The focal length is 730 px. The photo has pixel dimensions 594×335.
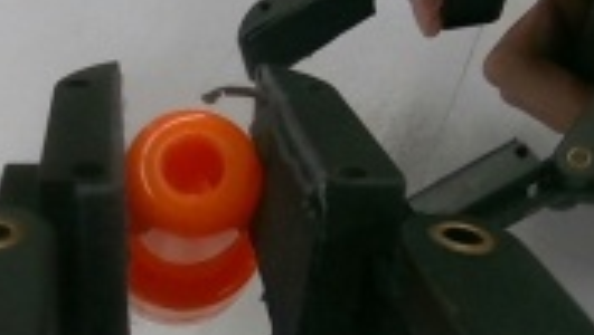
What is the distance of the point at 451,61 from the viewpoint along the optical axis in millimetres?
356

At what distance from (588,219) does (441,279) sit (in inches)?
9.91

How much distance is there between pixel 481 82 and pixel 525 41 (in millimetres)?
103

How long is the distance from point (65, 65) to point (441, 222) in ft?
0.752

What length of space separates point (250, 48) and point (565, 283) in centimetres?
15.3

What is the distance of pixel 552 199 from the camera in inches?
7.20

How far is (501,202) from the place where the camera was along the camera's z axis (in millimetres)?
177

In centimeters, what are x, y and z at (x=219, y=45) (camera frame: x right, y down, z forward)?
(-3.4, -5.3, 31.8)

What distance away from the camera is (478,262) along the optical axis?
0.263 ft

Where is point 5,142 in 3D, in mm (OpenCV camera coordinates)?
(-104, -9, 247)

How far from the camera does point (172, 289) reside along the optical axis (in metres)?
0.113

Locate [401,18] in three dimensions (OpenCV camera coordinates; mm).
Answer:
(47, -71, 370)

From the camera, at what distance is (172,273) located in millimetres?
112

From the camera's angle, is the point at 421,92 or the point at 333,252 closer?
the point at 333,252

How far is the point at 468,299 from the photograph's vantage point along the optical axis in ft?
0.240

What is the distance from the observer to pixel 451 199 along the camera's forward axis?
0.172m

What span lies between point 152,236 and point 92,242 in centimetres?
2.4

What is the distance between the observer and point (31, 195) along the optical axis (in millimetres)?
89

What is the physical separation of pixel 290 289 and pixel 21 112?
19.5 centimetres
